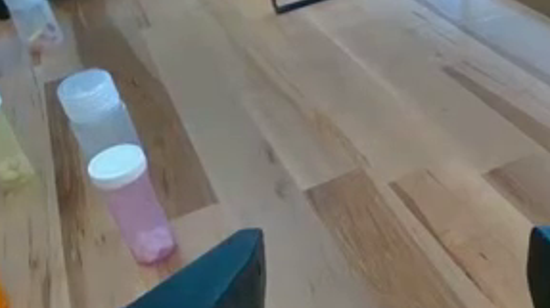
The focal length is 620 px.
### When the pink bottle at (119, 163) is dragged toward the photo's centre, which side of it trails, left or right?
Left

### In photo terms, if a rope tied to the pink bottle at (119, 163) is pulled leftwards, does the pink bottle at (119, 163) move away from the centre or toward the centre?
Away from the centre

